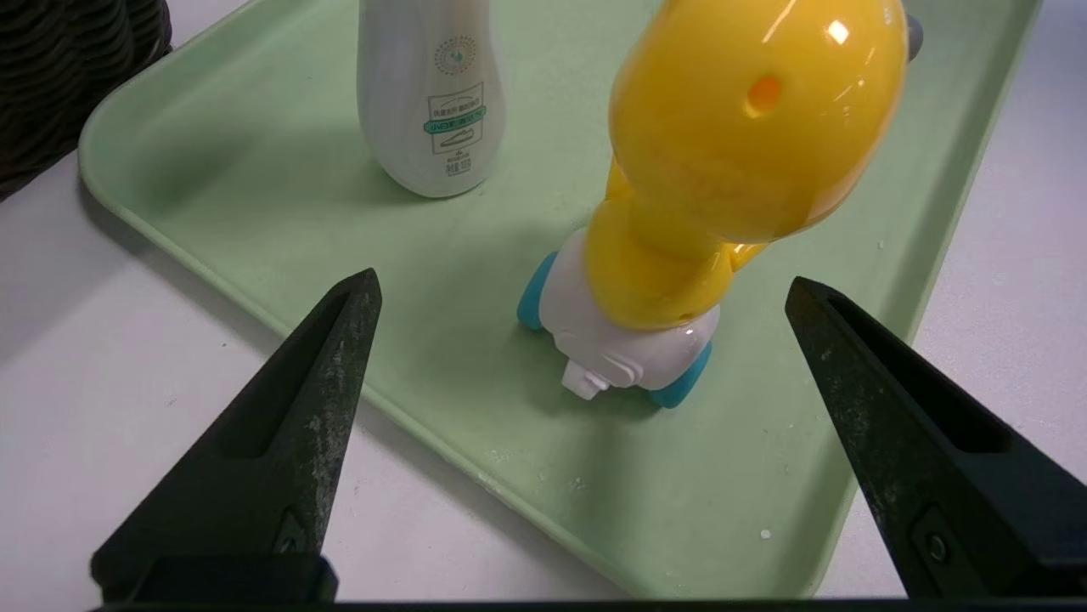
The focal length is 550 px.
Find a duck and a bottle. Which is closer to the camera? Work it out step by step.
Duck: pixel (746, 128), depth: about 8.5 cm
Bottle: pixel (432, 93), depth: about 15.0 cm
Comparison: 8.5 < 15.0
Closer to the camera: duck
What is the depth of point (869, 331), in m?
0.10
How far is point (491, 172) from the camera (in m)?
0.20
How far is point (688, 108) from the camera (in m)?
0.09
